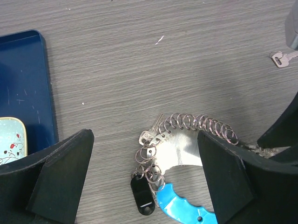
Question: Is the blue plastic segment @ (179, 205) inside 7 centimeters of the manipulator's finger tips? Reply YES or NO.
Answer: NO

